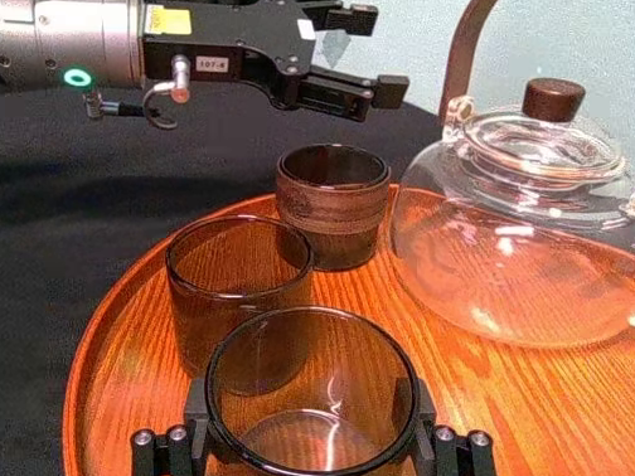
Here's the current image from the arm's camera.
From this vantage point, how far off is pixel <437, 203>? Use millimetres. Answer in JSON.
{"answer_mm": 265}
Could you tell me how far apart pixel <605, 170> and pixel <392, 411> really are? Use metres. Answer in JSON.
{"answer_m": 0.156}
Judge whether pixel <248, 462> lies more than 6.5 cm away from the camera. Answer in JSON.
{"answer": true}
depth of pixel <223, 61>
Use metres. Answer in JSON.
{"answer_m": 0.288}
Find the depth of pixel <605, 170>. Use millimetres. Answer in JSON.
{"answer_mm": 240}
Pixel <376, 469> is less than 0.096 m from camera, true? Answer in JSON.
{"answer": false}
